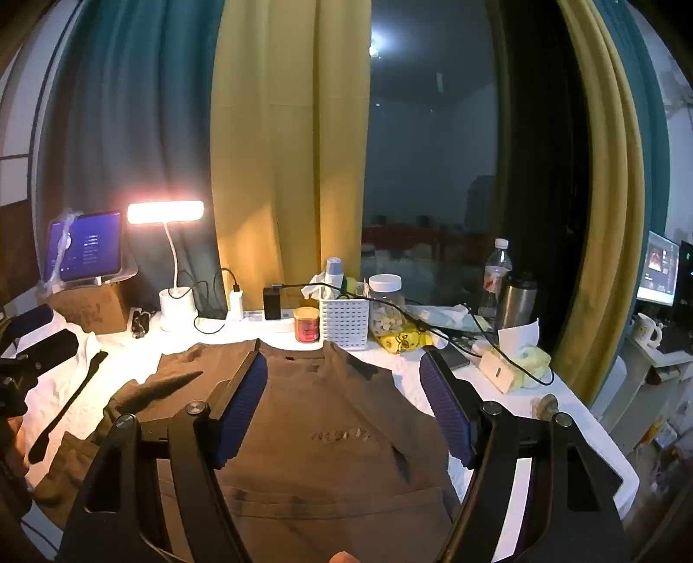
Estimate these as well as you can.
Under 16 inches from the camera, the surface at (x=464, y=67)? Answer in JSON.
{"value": false}
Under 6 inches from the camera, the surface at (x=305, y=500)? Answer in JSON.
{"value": false}
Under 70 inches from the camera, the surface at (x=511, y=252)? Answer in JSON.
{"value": true}
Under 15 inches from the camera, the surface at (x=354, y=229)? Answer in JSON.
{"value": false}
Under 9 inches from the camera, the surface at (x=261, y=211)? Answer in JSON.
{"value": false}
